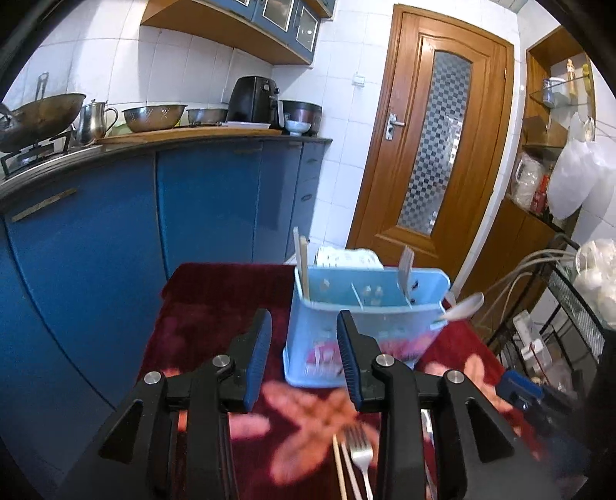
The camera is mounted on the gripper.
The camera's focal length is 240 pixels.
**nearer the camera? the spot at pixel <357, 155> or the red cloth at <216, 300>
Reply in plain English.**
Of the spot at pixel <357, 155> and the red cloth at <216, 300>, nearest the camera position is the red cloth at <216, 300>.

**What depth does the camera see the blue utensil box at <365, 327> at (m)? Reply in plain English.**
From the lens, the blue utensil box at <365, 327> is about 0.208 m away.

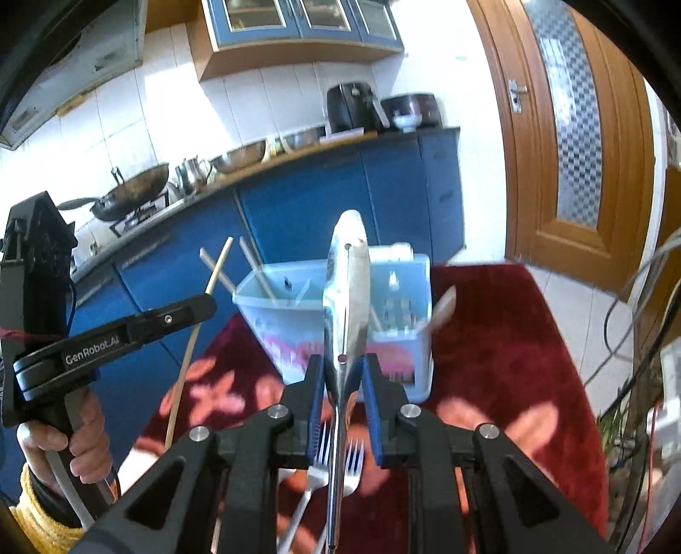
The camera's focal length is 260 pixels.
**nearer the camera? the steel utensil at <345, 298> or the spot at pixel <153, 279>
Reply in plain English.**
Of the steel utensil at <345, 298> and the spot at pixel <153, 279>, nearest the camera position is the steel utensil at <345, 298>.

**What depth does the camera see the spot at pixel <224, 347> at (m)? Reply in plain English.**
From the lens, the spot at pixel <224, 347> is about 0.416 m away.

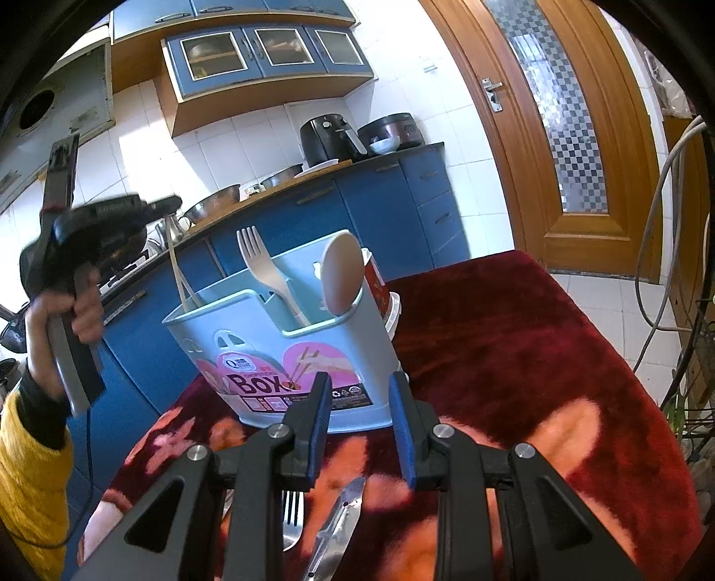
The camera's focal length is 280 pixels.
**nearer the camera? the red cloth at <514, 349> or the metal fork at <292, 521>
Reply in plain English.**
Of the red cloth at <514, 349> and the metal fork at <292, 521>, nearest the camera position is the metal fork.

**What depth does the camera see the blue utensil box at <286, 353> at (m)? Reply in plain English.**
From the lens, the blue utensil box at <286, 353> is about 0.178 m away.

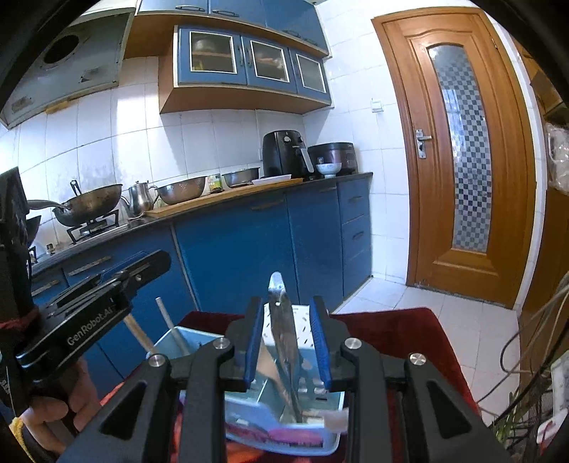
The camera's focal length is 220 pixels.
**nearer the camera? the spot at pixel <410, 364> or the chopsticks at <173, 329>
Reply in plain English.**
Of the spot at pixel <410, 364> and the chopsticks at <173, 329>, nearest the camera position is the spot at pixel <410, 364>.

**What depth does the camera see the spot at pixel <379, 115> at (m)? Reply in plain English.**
From the lens, the spot at pixel <379, 115> is about 1.129 m away.

